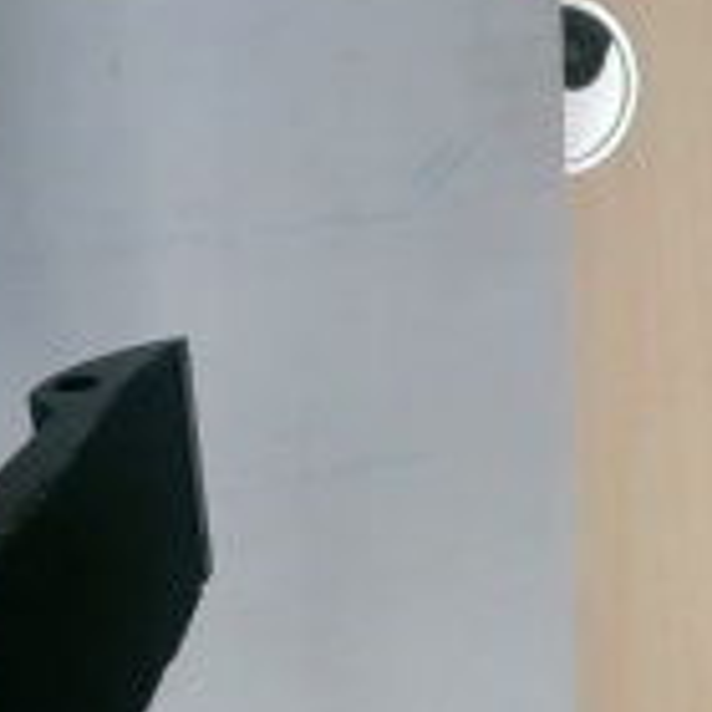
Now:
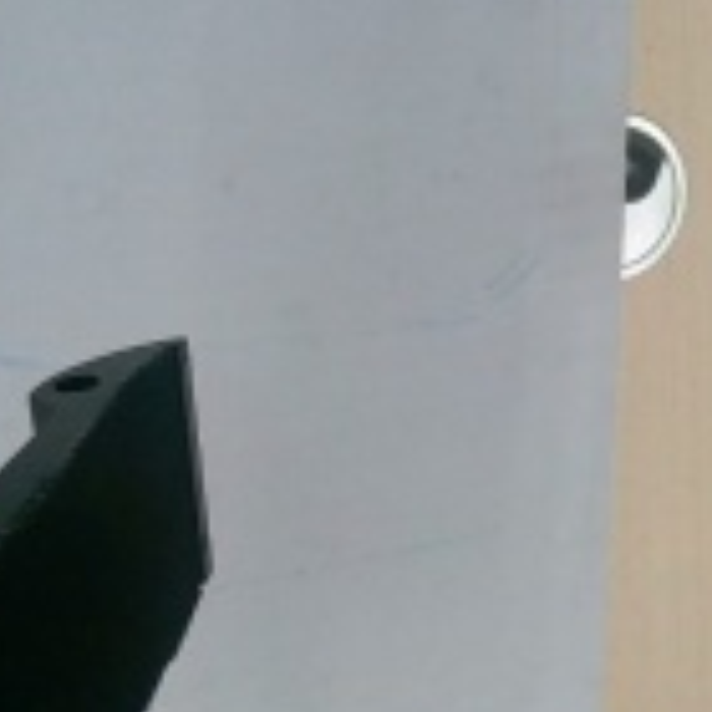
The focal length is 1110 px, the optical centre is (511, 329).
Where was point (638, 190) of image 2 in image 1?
[582, 76]
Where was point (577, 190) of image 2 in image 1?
[508, 71]
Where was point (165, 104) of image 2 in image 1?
out of view
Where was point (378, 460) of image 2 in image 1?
[307, 370]
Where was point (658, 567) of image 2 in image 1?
[633, 487]
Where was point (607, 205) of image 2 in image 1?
[544, 88]
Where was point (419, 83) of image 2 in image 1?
out of view
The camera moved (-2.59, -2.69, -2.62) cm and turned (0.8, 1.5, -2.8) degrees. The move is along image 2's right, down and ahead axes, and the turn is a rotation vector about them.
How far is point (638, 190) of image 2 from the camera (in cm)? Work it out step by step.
Same point in image 1: (582, 76)
Lens distortion: small
Corrected for the turn = (582, 76) rotated by (-0.8, -1.5, 2.8) degrees = (565, 96)
Parallax in y = 96 − 190 = -94 px
Pixels from centre = 96 − 329 = -233 px
Depth = (focal length × move down − pixels from centre × move ahead) ÷ parallax = (1110 × (-2.69) − (-233) × (-2.62)) ÷ (-94) = (-2985.9 − 610.46) ÷ (-94) = -3596.36 ÷ (-94) = 38.3 cm
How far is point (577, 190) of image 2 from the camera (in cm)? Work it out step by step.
Same point in image 1: (508, 71)
Lens distortion: small
Corrected for the turn = (508, 71) rotated by (-0.8, -1.5, 2.8) degrees = (491, 87)
Parallax in y = 87 − 190 = -103 px
Pixels from centre = 87 − 329 = -242 px
Depth = (focal length × move down − pixels from centre × move ahead) ÷ parallax = (1110 × (-2.69) − (-242) × (-2.62)) ÷ (-103) = (-2985.9 − 634.04) ÷ (-103) = -3619.94 ÷ (-103) = 35.1 cm
